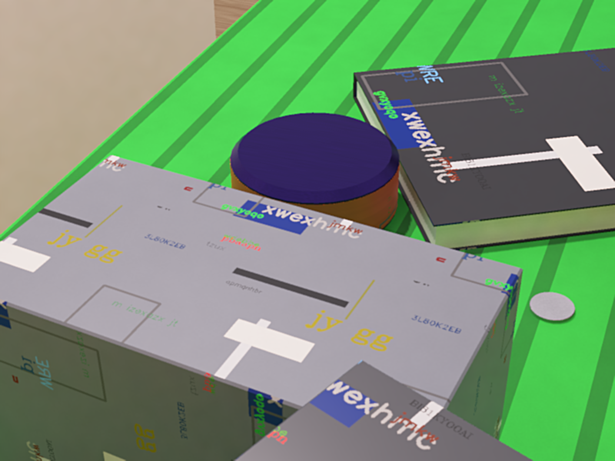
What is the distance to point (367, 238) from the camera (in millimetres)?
362

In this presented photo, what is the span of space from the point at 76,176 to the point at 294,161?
0.132m

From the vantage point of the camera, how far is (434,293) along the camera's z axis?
337 mm

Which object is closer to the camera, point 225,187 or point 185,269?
point 185,269

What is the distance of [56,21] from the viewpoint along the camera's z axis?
1.001m

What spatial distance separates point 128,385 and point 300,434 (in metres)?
0.103

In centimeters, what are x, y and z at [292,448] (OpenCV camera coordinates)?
(-0.3, 4.9, 23.6)

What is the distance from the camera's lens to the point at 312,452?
23.5 cm

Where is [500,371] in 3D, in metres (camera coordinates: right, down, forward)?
(0.067, 0.049, 0.360)

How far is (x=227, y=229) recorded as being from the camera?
367mm

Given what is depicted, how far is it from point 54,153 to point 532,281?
2.197ft

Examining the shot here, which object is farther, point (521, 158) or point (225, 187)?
point (521, 158)

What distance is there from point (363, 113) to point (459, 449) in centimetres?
40.5

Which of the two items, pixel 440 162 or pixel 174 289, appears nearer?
pixel 174 289

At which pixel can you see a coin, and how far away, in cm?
[552,307], 47.1 cm

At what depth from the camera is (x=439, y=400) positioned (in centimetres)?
29.7

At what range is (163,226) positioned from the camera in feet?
1.209

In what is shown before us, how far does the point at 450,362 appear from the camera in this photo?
0.310 metres
